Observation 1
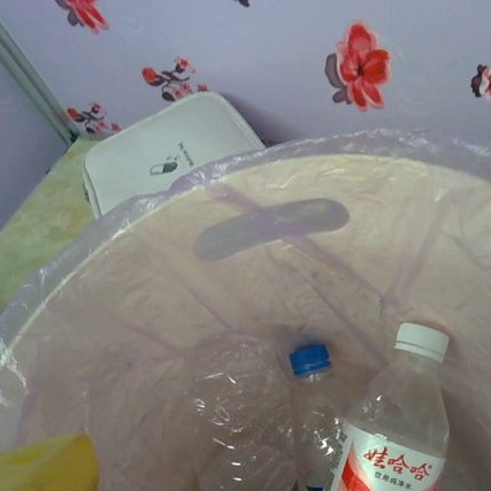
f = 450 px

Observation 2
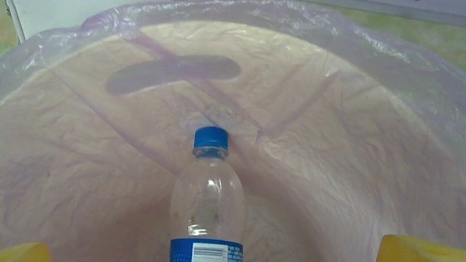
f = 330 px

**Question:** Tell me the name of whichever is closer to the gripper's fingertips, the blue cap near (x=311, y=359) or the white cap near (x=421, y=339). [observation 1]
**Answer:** The white cap

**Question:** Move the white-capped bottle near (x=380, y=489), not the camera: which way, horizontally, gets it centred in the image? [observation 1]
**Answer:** Left

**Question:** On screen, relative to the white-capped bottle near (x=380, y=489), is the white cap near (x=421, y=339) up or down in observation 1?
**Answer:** Up

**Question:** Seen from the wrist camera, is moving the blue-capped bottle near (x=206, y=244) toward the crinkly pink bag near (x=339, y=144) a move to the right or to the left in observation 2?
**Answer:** Right

